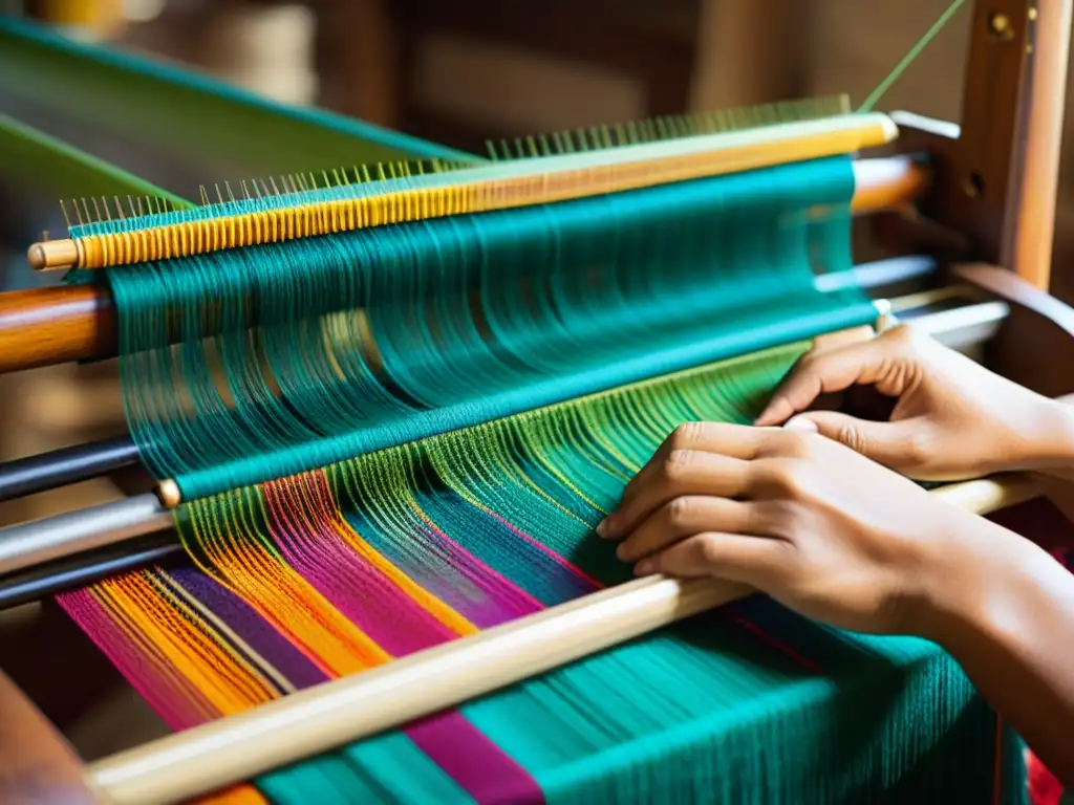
Query: Quick one: depth of the wooden dowel at x=486, y=190?
A. 644 mm B. 411 mm C. 1007 mm D. 1576 mm
Result: C
Query: Estimate the distance from the camera to the surface at x=193, y=240.
A. 4291 mm B. 1980 mm C. 9298 mm D. 914 mm
Result: D
Query: From where this photo was taken, how far away is the surface at x=469, y=219?
A. 1763 mm B. 1012 mm
Result: B
Query: Roughly how far is the surface at x=829, y=261 from the wooden dowel at x=486, y=190 in the actual scene?
A. 482 mm B. 269 mm
Result: B
Query: How far into the scene is the surface at x=785, y=445, counting from the camera?
A. 474 mm B. 1669 mm C. 890 mm
Result: C
Query: How far away does the surface at x=829, y=261 sit from the point where this was shot?
A. 1178 mm B. 2087 mm
Result: A
Query: How far off is the surface at x=469, y=219 from the surface at x=785, y=445?
A. 121 mm B. 422 mm C. 226 mm D. 786 mm
Result: C
